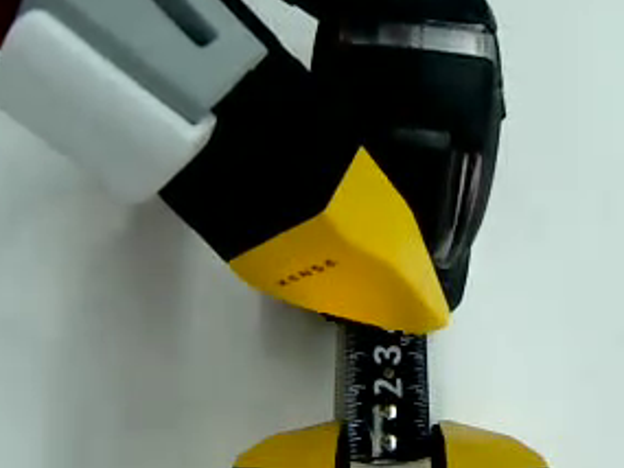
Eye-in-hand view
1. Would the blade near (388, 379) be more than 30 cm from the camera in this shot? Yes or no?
no
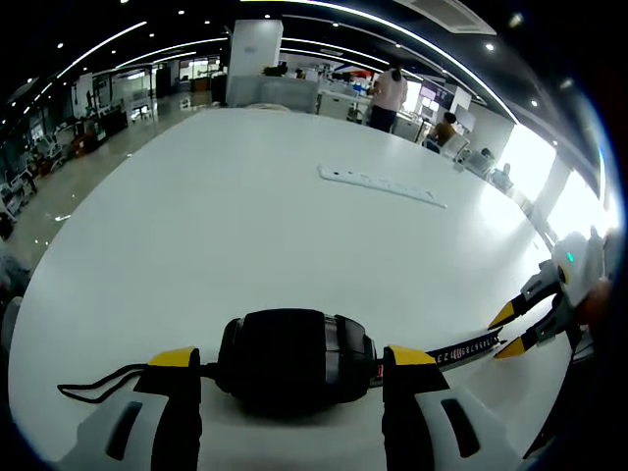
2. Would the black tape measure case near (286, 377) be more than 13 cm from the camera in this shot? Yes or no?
no
